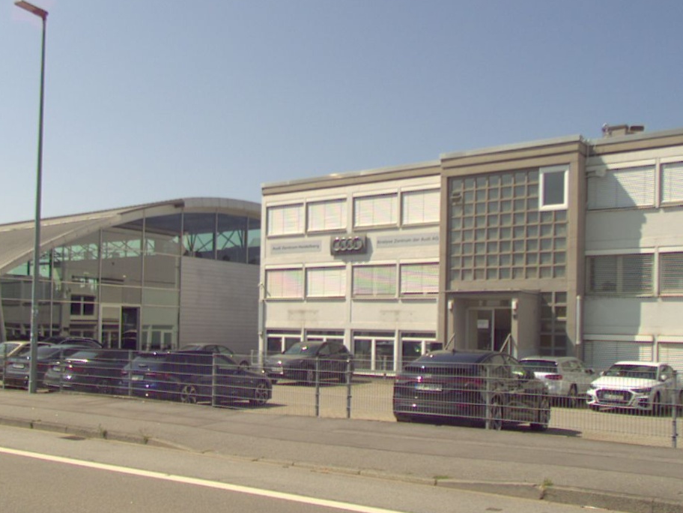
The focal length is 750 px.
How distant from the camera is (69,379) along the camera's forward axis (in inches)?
697

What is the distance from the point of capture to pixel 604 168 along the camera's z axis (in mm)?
28802

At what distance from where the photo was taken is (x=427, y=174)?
3262cm

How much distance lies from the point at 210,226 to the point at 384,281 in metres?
23.3

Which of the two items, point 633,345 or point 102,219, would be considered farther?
point 102,219

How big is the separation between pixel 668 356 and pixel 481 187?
1019 centimetres

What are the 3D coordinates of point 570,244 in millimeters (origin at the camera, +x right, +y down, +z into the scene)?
(8069, -344, 28123)

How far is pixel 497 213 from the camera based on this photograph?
2985cm

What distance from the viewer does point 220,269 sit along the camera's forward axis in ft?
153

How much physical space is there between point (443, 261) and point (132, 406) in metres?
18.0

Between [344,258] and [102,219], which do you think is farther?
[102,219]

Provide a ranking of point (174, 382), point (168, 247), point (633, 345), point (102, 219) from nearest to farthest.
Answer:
point (174, 382), point (633, 345), point (102, 219), point (168, 247)

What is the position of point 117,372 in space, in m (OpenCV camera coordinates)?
(-4.98, 2.50, 16.06)

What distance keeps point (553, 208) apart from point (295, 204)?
40.8 feet

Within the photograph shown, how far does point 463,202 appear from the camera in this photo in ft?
100

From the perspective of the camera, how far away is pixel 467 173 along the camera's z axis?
30.5m

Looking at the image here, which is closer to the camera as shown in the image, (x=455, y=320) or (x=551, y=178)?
(x=455, y=320)

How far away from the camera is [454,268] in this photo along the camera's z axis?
31.1m

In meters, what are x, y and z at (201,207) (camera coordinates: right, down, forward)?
(-8.31, -2.82, 43.83)

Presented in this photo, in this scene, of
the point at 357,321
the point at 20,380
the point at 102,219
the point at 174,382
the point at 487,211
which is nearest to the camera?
the point at 174,382

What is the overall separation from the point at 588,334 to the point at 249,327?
25197 millimetres

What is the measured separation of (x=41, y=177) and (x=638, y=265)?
20.5 metres

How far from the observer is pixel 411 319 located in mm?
32363
